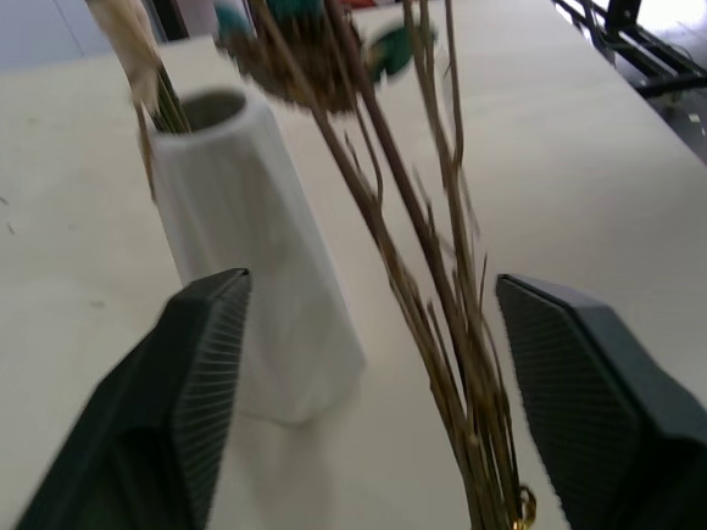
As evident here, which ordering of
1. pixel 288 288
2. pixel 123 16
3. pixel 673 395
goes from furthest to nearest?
pixel 288 288 → pixel 123 16 → pixel 673 395

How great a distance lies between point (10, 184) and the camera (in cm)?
43.1

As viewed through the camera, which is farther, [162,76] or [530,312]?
[162,76]

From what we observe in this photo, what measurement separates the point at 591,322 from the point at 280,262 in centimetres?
11.2

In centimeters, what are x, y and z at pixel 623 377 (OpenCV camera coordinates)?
(3.6, 1.5, 6.5)

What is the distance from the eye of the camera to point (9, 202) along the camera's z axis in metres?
0.41

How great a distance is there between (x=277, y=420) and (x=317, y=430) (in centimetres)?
2.0

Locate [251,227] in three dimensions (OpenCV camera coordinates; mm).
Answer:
(-34, -13, 159)

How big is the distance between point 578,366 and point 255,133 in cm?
11.7

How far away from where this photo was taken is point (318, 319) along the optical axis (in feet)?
0.62

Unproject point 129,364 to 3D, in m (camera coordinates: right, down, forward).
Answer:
(-0.033, 0.015, 0.069)

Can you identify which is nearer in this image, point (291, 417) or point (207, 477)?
point (207, 477)

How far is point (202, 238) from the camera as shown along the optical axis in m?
0.16

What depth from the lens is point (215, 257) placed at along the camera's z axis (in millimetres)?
163

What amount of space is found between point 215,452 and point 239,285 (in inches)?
1.31

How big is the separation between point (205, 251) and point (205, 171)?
29 mm

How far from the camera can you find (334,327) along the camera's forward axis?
197 mm

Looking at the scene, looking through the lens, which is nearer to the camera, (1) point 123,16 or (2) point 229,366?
(2) point 229,366

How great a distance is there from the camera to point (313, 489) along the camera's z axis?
212 millimetres

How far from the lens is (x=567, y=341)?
0.07m

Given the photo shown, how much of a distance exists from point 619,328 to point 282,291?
119 millimetres

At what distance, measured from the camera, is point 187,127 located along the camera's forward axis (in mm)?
152

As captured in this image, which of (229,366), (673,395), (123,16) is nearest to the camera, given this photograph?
(673,395)
